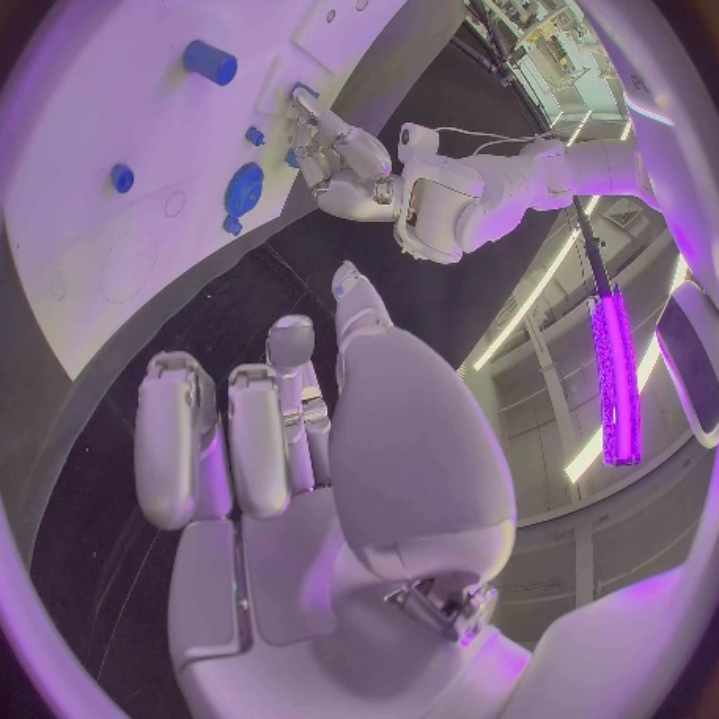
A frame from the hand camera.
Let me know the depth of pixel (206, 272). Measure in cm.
26.1cm
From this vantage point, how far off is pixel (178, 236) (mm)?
159mm
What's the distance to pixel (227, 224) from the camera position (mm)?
221mm
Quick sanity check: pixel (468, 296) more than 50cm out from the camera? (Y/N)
Y
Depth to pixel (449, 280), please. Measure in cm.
111.0cm
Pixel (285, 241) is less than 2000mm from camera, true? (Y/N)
Y
